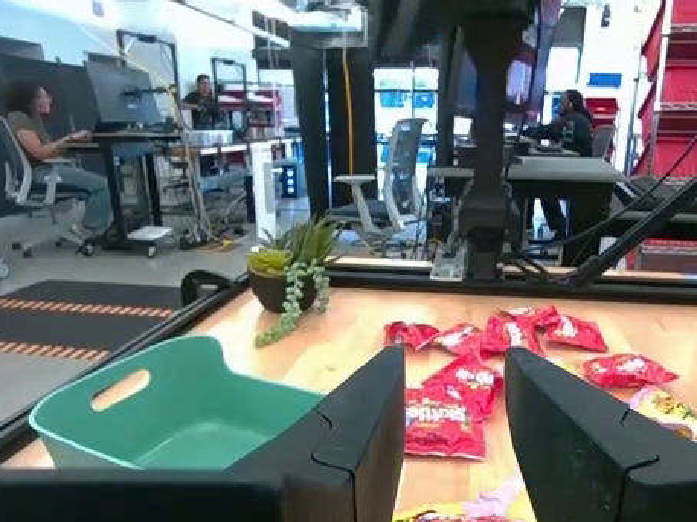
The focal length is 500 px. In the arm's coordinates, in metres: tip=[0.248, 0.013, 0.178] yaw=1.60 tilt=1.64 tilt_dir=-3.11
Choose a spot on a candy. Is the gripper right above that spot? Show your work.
Candy: at (444, 432)
Going straight down, the gripper lands: below the image
Error right in the image ≈ 0.008 m
Error up in the image ≈ 0.242 m
Image right, in the arm's axes = (cos(yaw), sin(yaw)) = (cos(1.60), sin(1.60)) = (-0.029, 1.000)
Image up, in the arm's axes = (-sin(yaw), cos(yaw)) = (-1.000, -0.029)
Move = error right × image right + error up × image up = 0.008 × (-0.029, 1.000) + 0.242 × (-1.000, -0.029) = (-0.242, 0.001) m
New position = tip + move = (0.248, 0.013) + (-0.242, 0.001) = (0.006, 0.014) m
Length of the move = √((-0.242)² + 0.001²) = 0.242 m
Lined up (within 0.02 m)? 0.242 ≥ 0.02, so no
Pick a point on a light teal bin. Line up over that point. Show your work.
Light teal bin: at (208, 412)
Going straight down, the gripper lands: below the image
Error right in the image ≈ -0.187 m
Error up in the image ≈ 0.260 m
Image right, in the arm's axes = (cos(yaw), sin(yaw)) = (cos(1.60), sin(1.60)) = (-0.029, 1.000)
Image up, in the arm's axes = (-sin(yaw), cos(yaw)) = (-1.000, -0.029)
Move = error right × image right + error up × image up = -0.187 × (-0.029, 1.000) + 0.260 × (-1.000, -0.029) = (-0.255, -0.195) m
New position = tip + move = (0.248, 0.013) + (-0.255, -0.195) = (-0.007, -0.182) m
Length of the move = √((-0.255)² + (-0.195)²) = 0.321 m
Lined up already (within 0.02 m)? 0.321 ≥ 0.02, so no
